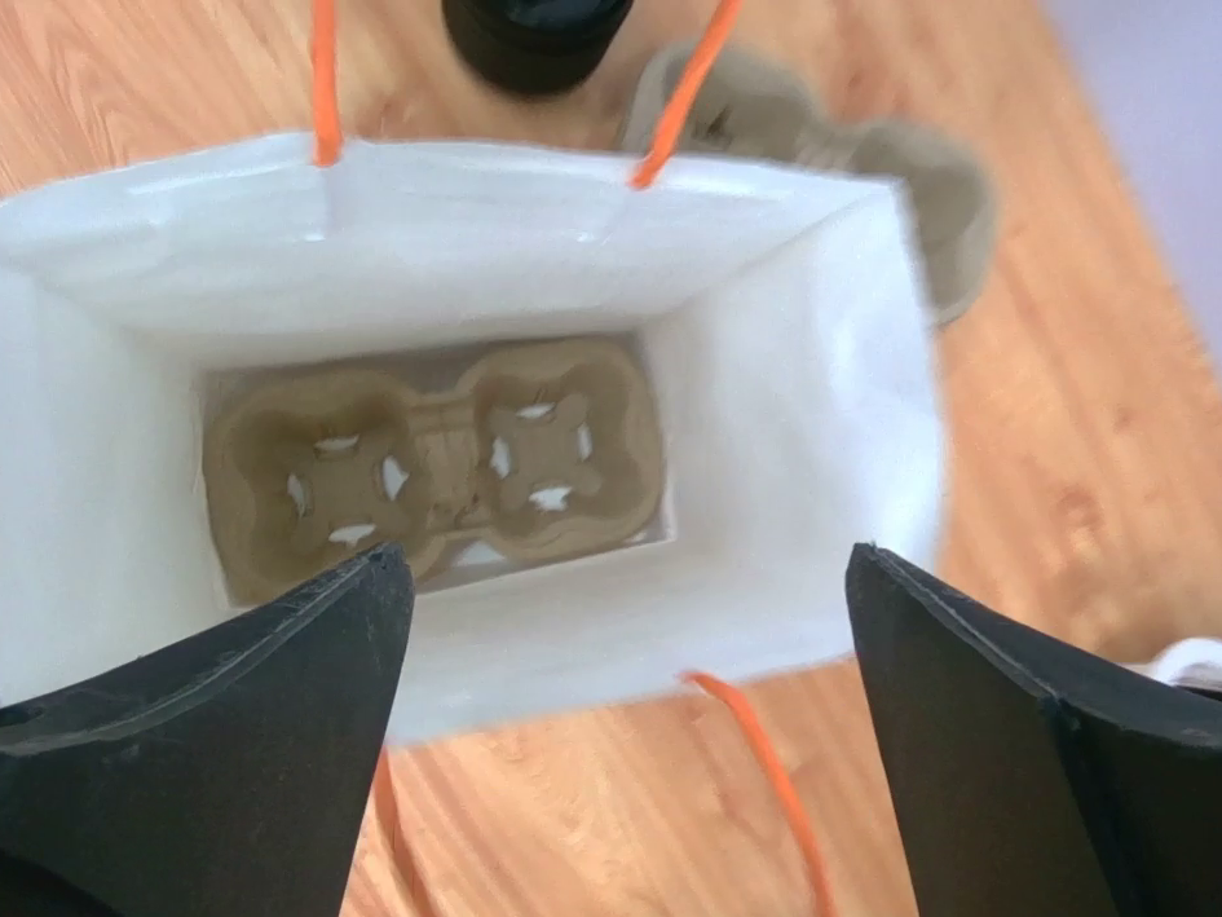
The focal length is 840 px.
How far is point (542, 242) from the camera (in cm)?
25.4
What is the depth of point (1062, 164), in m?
0.55
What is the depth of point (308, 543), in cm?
41.3
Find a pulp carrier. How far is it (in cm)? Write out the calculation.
Position in the image: (439, 476)
Endpoints: (424, 389), (446, 586)
Size in pixels = sqrt((446 - 424)**2 + (586 - 389)**2) = 198 px
Real size ~ 10.3 cm
Depth = focal length * real size / size in pixels = 840 * 10.3 / 198 = 43.7 cm
